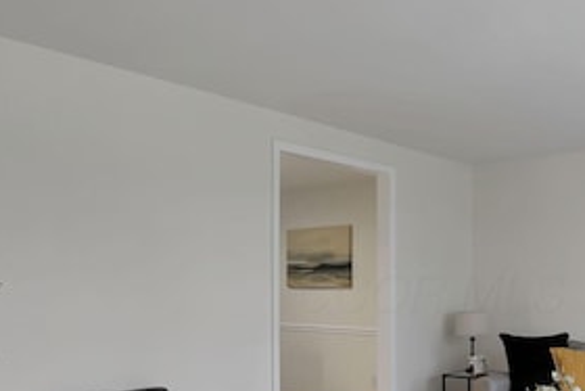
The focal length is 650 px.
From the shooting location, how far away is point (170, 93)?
3646mm

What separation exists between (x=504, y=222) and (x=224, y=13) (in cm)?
336

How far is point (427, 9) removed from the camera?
8.37 feet

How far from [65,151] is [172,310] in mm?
901

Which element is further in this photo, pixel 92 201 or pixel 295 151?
pixel 295 151

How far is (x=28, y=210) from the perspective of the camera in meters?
3.12

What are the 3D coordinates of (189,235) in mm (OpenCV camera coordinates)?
(-520, 226, 3620)

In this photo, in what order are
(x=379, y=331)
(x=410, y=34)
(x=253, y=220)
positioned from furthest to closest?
(x=379, y=331) > (x=253, y=220) > (x=410, y=34)

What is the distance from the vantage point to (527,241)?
5.09 m

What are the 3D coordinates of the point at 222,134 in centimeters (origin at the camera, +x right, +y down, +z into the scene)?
(-36, -32, 384)

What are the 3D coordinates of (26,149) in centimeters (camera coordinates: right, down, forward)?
(-111, -17, 315)

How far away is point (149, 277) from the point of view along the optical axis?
3.45 meters

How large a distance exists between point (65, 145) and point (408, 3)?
1694 millimetres

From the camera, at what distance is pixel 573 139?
4.45 meters

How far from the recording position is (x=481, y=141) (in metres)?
4.63

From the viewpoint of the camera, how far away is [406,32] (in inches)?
110

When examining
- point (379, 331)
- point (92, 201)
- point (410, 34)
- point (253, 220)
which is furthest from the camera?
point (379, 331)

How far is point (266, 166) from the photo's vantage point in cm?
401

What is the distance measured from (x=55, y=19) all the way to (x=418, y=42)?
1449 millimetres

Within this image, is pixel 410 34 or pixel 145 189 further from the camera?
pixel 145 189

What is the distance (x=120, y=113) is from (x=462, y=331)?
290 cm

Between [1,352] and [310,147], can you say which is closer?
[1,352]

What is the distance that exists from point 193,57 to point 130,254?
988mm
